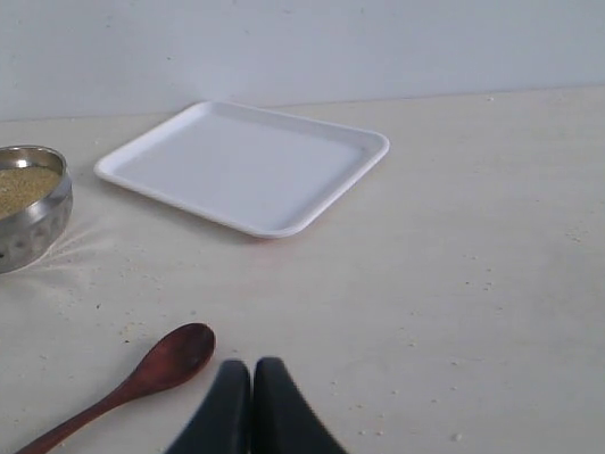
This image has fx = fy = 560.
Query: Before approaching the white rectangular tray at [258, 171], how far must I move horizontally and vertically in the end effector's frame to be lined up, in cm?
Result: 1.0cm right / 4.8cm down
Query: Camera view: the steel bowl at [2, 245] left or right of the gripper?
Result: left
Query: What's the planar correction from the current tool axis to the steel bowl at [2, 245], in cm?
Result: 18.6cm left / 7.4cm down
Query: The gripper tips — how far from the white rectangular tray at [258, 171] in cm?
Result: 44.4cm
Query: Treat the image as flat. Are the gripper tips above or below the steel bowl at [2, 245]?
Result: below
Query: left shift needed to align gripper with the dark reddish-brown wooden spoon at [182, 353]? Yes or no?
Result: yes
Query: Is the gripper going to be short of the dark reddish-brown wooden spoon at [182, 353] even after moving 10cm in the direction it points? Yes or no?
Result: yes
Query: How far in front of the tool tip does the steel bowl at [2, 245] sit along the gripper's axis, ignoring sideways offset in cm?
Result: 30.2cm
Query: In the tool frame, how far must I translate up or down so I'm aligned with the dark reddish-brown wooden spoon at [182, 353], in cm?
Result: 11.8cm down
